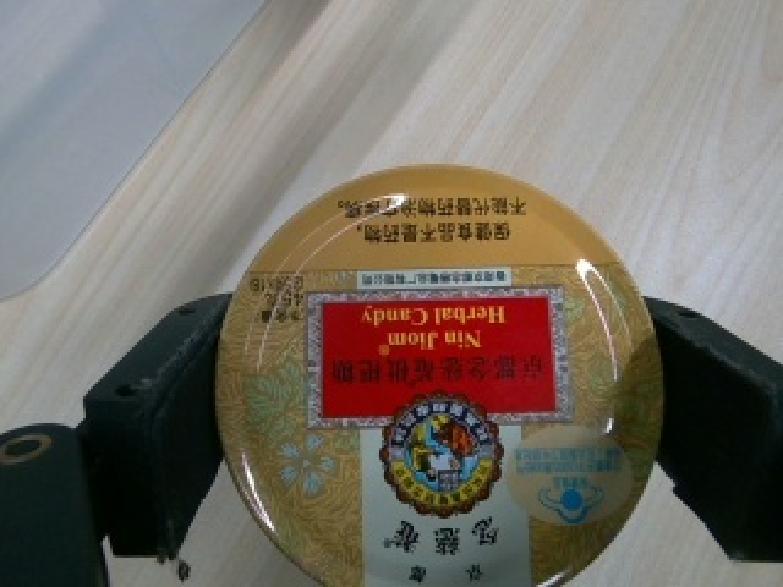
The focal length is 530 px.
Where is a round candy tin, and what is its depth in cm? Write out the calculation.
Location: (441, 375)
Edges: (218, 378), (659, 373)
Span in pixels = sqrt((659 - 218)^2 + (378 - 373)^2) = 441 px
Actual span ≈ 6.4 cm
Depth = focal length * actual span / span in pixels = 530 * 6.4 / 441 = 7.7 cm
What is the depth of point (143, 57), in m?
0.179
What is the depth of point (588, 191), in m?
0.172
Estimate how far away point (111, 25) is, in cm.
18.1
